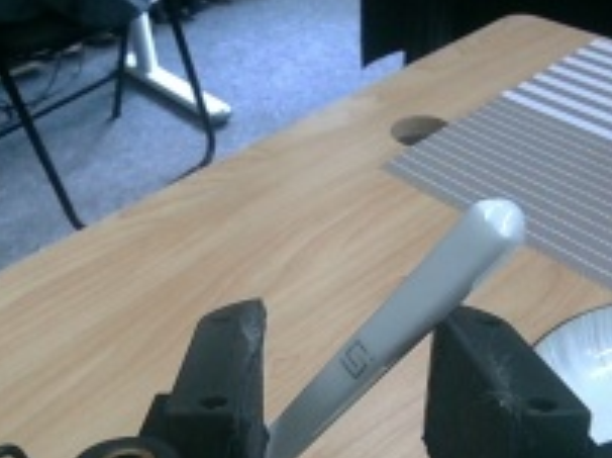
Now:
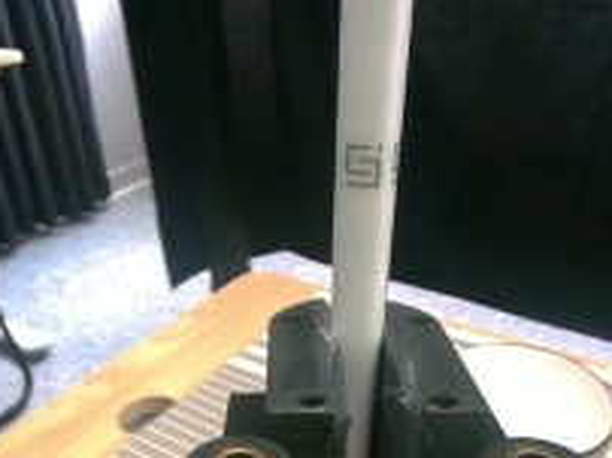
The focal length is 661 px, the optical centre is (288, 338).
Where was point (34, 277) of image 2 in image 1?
[214, 45]
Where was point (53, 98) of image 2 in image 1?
out of view
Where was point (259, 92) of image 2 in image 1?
out of view
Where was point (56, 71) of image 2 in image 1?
out of view
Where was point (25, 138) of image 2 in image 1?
out of view
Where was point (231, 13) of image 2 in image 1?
out of view
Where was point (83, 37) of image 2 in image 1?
out of view
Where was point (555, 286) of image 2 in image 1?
out of view
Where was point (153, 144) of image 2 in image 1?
out of view
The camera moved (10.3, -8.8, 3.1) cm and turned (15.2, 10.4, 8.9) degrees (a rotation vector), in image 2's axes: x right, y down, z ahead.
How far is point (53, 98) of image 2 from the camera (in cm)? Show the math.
In image 1: out of view, so can't triangulate
Depth by eye ≈ 228.5 cm
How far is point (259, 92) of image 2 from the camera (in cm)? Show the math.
In image 1: out of view, so can't triangulate
Depth by eye ≈ 154.1 cm
